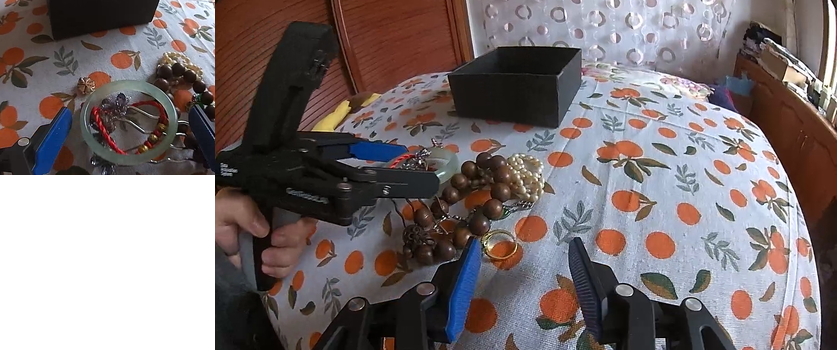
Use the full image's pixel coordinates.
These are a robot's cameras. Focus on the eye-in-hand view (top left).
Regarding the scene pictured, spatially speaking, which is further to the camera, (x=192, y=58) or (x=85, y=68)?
(x=192, y=58)

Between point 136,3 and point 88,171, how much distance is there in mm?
169

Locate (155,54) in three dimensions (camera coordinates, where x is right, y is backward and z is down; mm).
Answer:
(54, -173, -36)

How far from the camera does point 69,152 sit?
11.7cm

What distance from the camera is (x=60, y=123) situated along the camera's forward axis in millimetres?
103

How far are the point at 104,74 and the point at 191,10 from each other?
208 mm

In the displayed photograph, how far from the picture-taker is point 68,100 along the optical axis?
0.138 metres

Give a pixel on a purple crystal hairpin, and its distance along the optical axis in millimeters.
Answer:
(116, 104), 117 millimeters

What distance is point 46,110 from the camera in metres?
0.132

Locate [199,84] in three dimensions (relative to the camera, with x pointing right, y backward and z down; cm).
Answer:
(8.7, -13.8, -0.1)

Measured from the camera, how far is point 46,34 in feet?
0.568

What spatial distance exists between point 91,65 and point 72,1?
64 millimetres

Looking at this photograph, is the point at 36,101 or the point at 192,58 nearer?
the point at 36,101

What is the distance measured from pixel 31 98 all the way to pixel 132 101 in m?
0.091

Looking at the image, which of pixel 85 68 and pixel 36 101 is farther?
pixel 85 68

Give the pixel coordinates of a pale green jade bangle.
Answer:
(128, 120)

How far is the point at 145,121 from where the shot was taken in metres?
0.134

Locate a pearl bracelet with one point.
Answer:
[180,59]

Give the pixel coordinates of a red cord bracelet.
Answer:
[105,128]

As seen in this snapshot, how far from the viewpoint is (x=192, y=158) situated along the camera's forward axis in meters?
0.114

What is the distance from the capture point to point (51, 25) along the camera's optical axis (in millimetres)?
149

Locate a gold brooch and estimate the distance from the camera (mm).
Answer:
(85, 85), 142 mm
